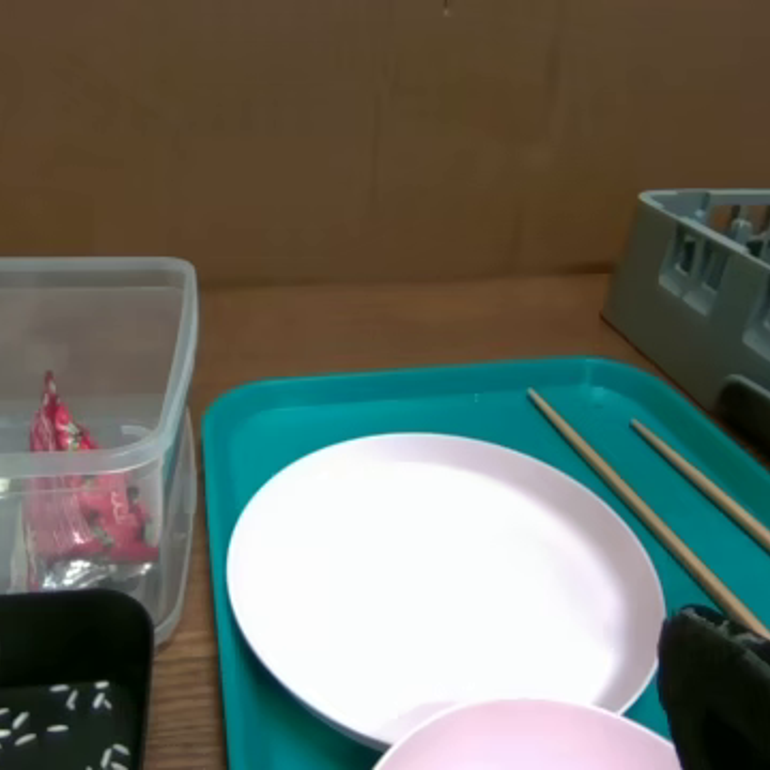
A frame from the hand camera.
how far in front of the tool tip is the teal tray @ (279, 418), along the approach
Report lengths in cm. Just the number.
30.7
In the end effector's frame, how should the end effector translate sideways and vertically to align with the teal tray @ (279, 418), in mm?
32 left / 134 down
